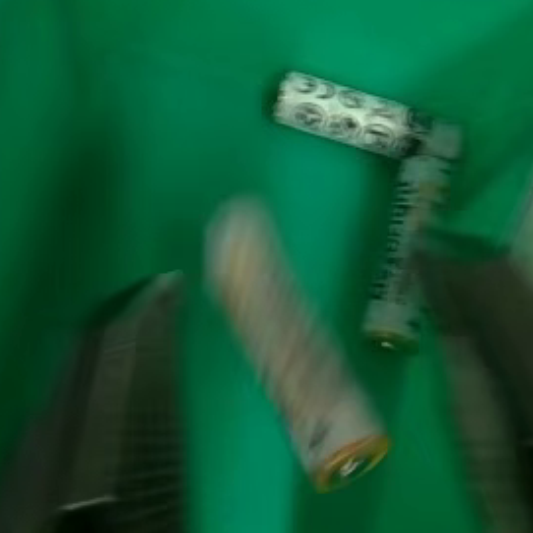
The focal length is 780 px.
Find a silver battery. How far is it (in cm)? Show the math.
Location: (341, 439)
Opposite edges: (251, 360), (319, 325)
Size in pixels = √((319 - 251)² + (360 - 325)²) = 76 px
Real size ≈ 1.6 cm
Distance = focal length × real size / size in pixels = 780 × 1.6 / 76 = 16.4 cm
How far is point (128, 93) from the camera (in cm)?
21.0
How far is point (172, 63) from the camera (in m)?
0.213
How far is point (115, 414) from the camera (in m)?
0.071
